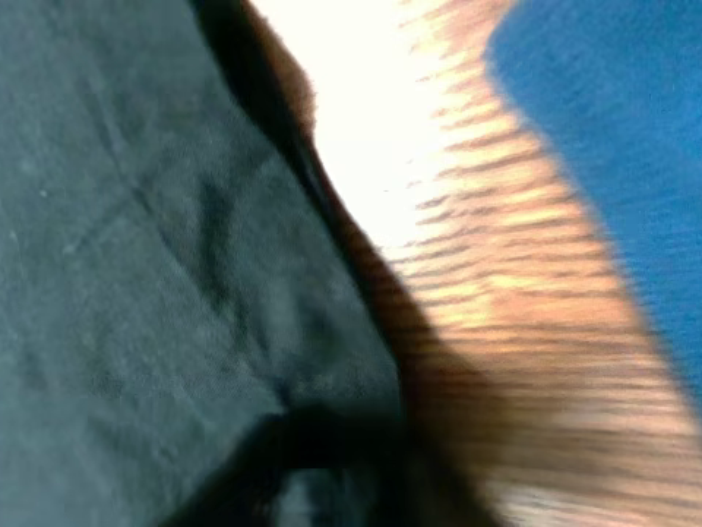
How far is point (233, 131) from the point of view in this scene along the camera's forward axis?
85 mm

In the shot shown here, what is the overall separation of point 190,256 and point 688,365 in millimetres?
84

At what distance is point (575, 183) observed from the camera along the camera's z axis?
0.065m

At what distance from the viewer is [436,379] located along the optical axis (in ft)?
0.281

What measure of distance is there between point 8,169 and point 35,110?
0.064 ft

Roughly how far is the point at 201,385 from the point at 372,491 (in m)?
0.041

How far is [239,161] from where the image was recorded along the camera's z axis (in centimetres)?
8.6

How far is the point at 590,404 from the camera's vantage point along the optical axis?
7.4 centimetres

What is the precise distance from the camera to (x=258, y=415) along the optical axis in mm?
95

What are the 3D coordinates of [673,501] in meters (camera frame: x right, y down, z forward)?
(0.049, 0.036, 0.073)

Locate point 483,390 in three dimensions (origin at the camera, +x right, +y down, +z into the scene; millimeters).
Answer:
(23, 22, 82)

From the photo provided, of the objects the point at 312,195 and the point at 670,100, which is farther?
the point at 312,195

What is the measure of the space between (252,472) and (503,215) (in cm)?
5.2

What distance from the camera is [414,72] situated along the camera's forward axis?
0.070 metres

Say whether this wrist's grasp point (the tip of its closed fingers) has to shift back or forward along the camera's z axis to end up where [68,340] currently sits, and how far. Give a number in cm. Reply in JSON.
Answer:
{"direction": "forward", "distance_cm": 2.2}

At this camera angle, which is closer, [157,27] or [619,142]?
[619,142]

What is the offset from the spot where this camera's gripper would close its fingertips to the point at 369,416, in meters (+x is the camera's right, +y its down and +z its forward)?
(0.006, -0.007, -0.008)

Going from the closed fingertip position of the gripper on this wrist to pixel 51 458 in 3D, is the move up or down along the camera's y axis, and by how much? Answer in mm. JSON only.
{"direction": "down", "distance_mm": 19}

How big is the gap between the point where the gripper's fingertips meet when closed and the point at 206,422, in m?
0.030

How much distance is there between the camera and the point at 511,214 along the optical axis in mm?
70

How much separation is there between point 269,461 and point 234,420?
26 millimetres

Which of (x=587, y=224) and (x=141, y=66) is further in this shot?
(x=141, y=66)

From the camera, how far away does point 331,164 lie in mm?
81

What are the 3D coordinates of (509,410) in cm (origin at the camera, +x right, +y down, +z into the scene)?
(2.7, 2.5, 8.1)

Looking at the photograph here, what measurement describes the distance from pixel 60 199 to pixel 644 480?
12.7 cm
